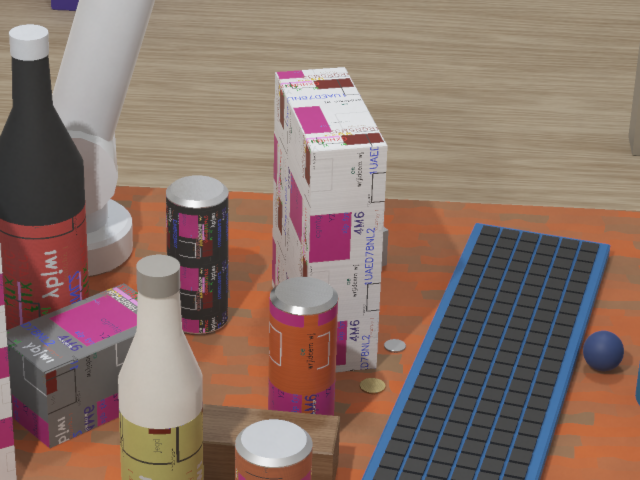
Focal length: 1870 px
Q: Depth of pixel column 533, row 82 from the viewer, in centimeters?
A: 413 cm
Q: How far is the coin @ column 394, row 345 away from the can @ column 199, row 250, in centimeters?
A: 19 cm
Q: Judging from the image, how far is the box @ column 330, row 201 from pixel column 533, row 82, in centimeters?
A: 268 cm
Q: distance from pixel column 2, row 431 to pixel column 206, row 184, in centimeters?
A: 30 cm
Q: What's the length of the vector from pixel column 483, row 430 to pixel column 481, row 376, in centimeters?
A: 8 cm
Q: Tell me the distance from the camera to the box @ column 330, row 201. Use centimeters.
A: 151 cm
